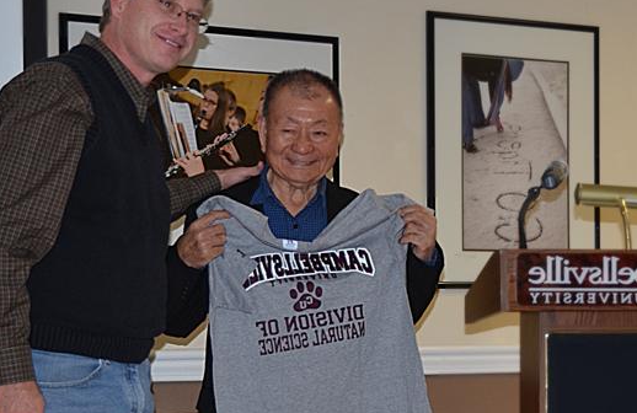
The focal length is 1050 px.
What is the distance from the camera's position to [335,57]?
3465 millimetres

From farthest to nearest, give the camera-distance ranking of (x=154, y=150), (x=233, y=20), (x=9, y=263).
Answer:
(x=233, y=20)
(x=154, y=150)
(x=9, y=263)

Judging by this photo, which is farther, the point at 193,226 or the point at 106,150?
the point at 193,226

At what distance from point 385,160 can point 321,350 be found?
134 centimetres

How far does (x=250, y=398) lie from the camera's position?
7.49 feet

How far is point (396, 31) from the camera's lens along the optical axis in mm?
3559

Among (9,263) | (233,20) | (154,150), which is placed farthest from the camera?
(233,20)

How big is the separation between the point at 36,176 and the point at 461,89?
2.12 m

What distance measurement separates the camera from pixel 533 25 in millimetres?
3717

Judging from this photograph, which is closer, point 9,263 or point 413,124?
point 9,263

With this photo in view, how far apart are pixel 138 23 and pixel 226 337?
0.71 metres

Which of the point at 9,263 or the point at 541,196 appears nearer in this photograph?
the point at 9,263

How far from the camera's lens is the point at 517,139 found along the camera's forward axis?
367 cm

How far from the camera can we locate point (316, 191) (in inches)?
97.3

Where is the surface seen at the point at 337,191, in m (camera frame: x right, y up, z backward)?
(0.05, 0.04, -2.49)

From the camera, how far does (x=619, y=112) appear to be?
384cm

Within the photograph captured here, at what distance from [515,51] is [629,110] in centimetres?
52

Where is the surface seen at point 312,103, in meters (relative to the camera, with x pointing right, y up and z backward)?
(-0.01, 0.24, -2.40)

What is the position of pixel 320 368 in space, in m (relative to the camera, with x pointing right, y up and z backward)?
(0.00, -0.35, -2.30)

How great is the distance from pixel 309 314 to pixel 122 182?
60 cm

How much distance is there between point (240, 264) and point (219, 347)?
0.61 ft

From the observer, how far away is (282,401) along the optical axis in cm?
229

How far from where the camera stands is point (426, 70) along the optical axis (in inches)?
141
